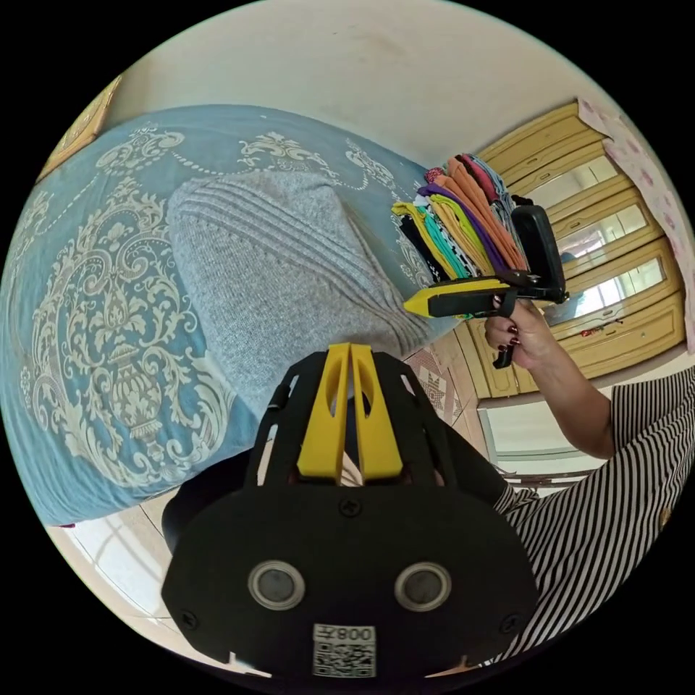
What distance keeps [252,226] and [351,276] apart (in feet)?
0.335

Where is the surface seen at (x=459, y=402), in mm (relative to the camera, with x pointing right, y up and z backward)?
(682, -321, -1131)

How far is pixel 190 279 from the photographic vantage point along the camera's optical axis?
13.0cm

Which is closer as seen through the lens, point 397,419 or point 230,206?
point 397,419

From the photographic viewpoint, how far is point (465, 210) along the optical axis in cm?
29.6

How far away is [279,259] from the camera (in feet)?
0.491

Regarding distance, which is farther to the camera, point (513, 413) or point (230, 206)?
point (513, 413)

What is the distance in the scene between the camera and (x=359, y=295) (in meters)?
0.182

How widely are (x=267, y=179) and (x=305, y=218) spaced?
7.1 cm

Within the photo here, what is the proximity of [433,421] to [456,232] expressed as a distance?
1.308ft

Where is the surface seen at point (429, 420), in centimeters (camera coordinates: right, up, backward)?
(3.3, -2.8, -7.6)

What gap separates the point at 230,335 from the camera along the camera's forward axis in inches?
4.91

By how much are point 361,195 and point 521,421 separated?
144.9 cm

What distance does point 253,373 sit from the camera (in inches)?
5.04

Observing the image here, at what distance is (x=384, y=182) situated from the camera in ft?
1.447

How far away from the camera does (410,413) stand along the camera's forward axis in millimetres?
79

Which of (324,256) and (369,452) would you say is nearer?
(369,452)

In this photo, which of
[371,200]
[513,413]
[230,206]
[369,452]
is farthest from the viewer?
[513,413]

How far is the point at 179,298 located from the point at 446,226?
0.441 m

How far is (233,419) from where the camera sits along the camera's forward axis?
14.9cm

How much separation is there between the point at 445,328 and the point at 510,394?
111.2cm

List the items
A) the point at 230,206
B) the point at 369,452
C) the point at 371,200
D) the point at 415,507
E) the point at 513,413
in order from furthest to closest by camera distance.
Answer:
the point at 513,413
the point at 371,200
the point at 230,206
the point at 369,452
the point at 415,507

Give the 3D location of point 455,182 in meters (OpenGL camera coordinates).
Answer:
(0.232, 0.372, -0.316)
